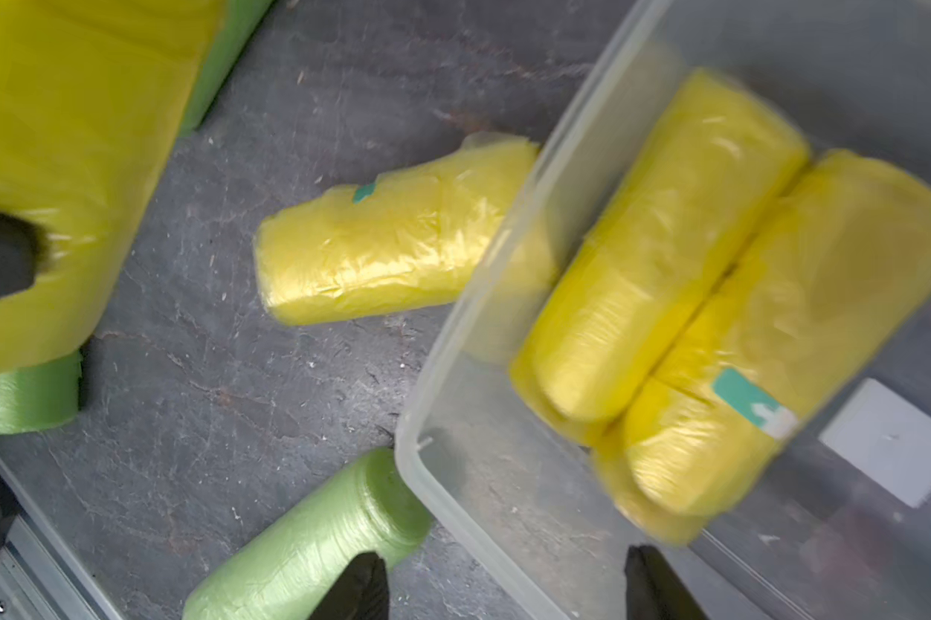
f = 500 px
Which direction, right or left, must x grow across the image so that the green roll @ (24, 400) gets a smaller x than the yellow roll @ (723, 155)?
=> right
With y pointing up, when moving the mouse from the yellow roll @ (723, 155) to the green roll @ (24, 400), is the vertical offset positive or negative?
=> negative
Sweeping your eyes across from the right edge, would the yellow roll @ (723, 155) be seen after or before the midpoint?
=> before
If a gradient fades the image to black at its top edge, which of the yellow roll @ (723, 155) or the green roll @ (24, 400) would be dimmed more?
=> the yellow roll
If the two were slid sideways, each keeping its distance from the camera, until they overlapped in the picture, which of the green roll @ (24, 400) or the yellow roll @ (723, 155) would be partly hidden?
=> the green roll
